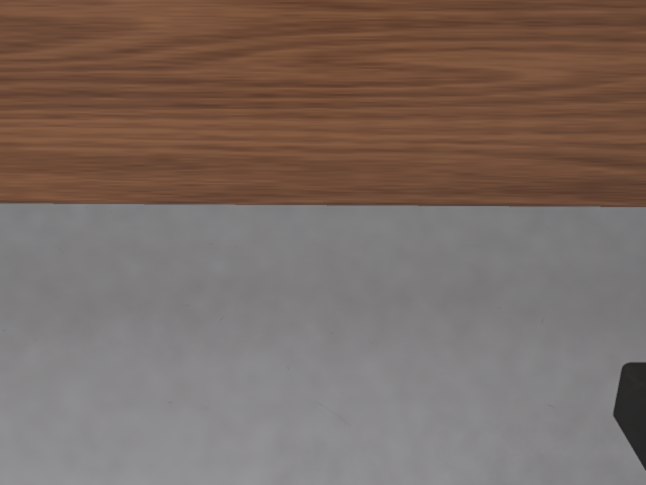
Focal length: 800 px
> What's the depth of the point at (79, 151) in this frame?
Approximately 25.5 centimetres
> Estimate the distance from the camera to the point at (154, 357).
Approximately 82.8 centimetres
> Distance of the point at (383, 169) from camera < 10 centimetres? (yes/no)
No
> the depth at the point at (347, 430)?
Approximately 72.3 centimetres
